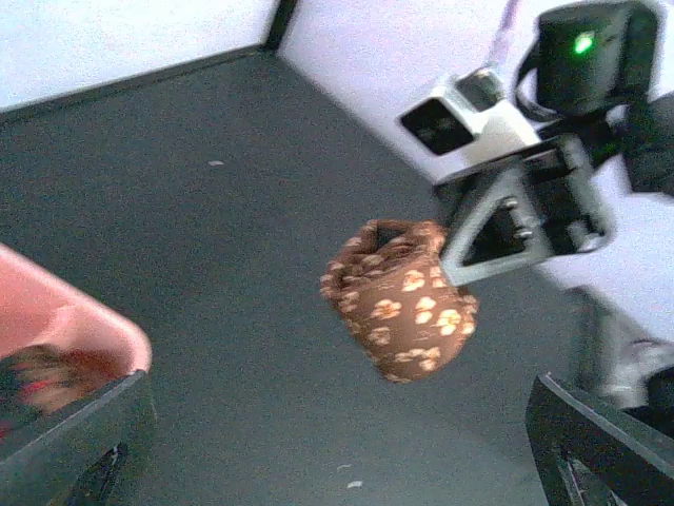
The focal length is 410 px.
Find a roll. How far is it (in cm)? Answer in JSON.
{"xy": [400, 311], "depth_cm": 19.3}
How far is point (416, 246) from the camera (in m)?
0.216
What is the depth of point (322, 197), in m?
0.551
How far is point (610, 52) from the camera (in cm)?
25.3
